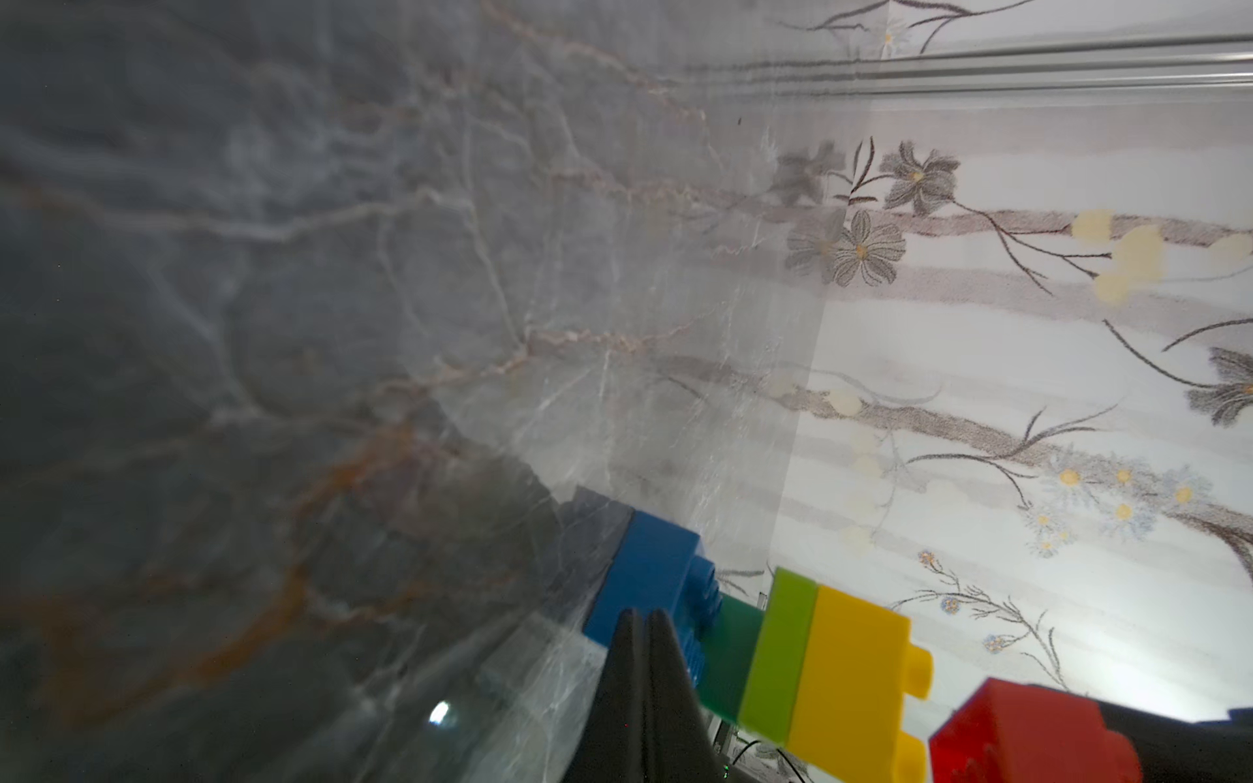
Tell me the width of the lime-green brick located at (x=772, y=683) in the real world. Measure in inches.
0.4 inches
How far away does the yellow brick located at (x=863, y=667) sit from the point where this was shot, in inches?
3.6 inches
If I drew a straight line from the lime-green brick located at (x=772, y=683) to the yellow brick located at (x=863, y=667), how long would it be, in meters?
0.019 meters
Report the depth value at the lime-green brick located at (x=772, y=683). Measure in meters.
0.093 meters
